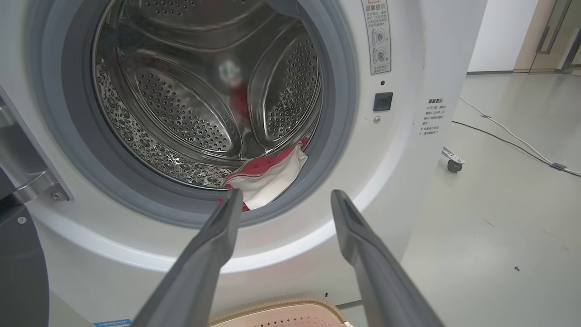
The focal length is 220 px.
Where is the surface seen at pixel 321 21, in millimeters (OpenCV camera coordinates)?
(31, -153, 218)

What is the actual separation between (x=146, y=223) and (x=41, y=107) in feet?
0.58

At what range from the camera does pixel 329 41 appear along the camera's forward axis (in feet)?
0.75

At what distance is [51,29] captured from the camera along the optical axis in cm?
18.4

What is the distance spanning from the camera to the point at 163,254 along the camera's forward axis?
13.57 inches

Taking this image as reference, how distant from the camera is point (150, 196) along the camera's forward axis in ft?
1.00

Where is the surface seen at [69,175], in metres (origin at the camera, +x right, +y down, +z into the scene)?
(-0.261, 0.001, 0.254)

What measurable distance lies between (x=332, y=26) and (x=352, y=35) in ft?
0.09

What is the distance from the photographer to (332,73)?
0.25m

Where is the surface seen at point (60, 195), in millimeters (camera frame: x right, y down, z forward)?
(-276, 26, 256)

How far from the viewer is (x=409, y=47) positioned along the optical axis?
9.31 inches

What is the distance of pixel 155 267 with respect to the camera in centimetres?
33.1

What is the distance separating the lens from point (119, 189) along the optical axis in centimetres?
28.2

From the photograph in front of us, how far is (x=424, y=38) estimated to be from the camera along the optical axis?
231 mm

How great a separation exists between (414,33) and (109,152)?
0.39m
